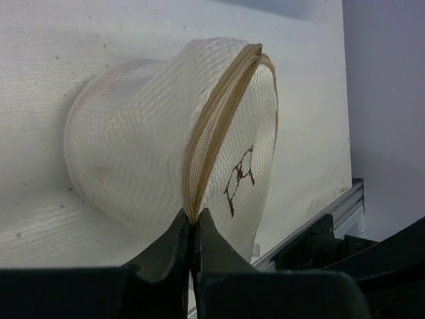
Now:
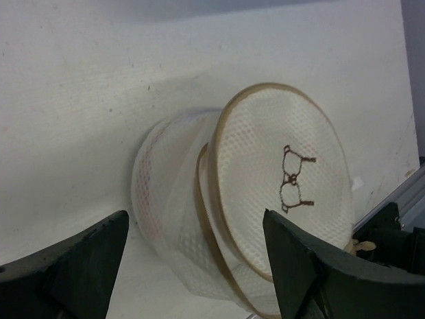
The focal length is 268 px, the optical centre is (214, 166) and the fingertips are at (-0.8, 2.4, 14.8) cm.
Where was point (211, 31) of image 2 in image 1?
[178, 9]
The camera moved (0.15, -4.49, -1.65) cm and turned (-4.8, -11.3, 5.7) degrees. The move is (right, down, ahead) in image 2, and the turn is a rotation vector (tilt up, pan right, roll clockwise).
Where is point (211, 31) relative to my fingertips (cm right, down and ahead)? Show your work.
Same point in image 1: (178, 9)
Lens distortion: small
Corrected for the turn = (178, 9) rotated by (4.8, 11.3, -5.7) degrees = (213, -18)
Disparity in y = -18 - 31 = -49 px
Pixels from centre = -18 - 166 = -184 px
Depth = (focal length × move down - pixels from centre × move ahead) / disparity = (268 × (-4.49) - (-184) × (-1.65)) / (-49) = (-1203.32 - 303.6) / (-49) = -1506.92 / (-49) = 30.8 cm
Right of the camera = (x - centre x) × depth / focal length = (211 - 214) × 30.8 / 268 = -0.3 cm
Down from the camera = (y - centre y) × depth / focal length = (31 - 166) × 30.8 / 268 = -15.5 cm
From the fingertips = (right, down, depth) - fingertips = (-0.3, -15.5, 30.8) - (-0.8, 2.4, 14.8) = (0.5, -17.9, 16.0) cm
Would closing now pinch that exact spot? no
